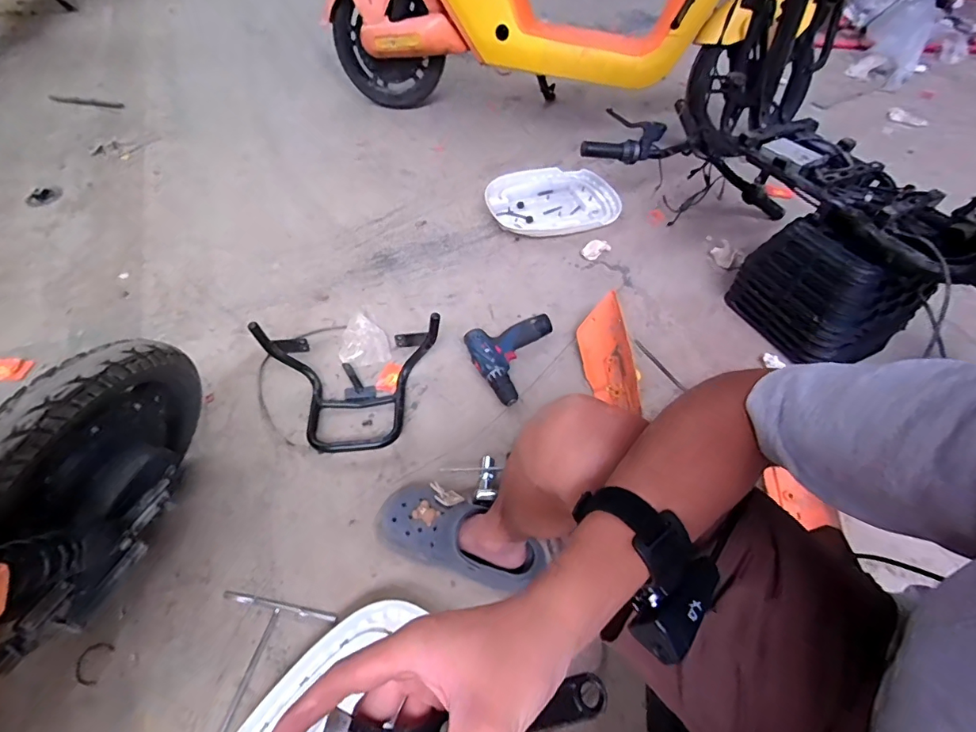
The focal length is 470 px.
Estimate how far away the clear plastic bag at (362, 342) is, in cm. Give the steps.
Opposite edges: (361, 312), (361, 366)
Real size: about 12.1 cm
Size in pixels = 366 - 312 = 54 px
Distance = focal length * real size / size in pixels = 470 * 12.1 / 54 = 105.3 cm
